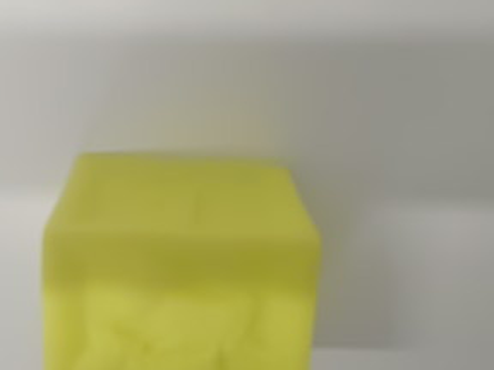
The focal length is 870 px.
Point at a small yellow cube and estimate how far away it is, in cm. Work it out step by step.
Location: (182, 259)
Edge pixels: (46, 311), (313, 315)
Span in the image = sqrt((313 - 46)**2 + (315 - 311)**2) = 267 px
Physical span ~ 5.3 cm
Depth = focal length * physical span / span in the image = 870 * 5.3 / 267 = 17.3 cm
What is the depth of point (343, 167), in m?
0.221
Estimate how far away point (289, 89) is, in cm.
21.6
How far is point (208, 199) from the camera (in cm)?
19.1
